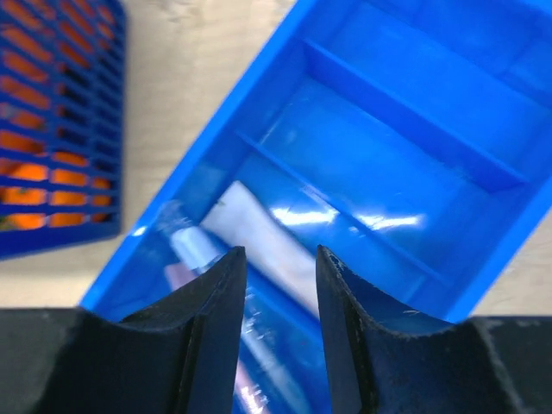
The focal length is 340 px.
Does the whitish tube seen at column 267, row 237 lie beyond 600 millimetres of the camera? no
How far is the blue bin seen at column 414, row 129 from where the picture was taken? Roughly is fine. around 25 centimetres
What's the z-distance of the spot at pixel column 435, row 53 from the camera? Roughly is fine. around 28 centimetres
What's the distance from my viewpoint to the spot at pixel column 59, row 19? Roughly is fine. around 23 centimetres
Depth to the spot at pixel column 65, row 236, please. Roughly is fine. around 24 centimetres
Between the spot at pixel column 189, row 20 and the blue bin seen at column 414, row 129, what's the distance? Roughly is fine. around 24 centimetres
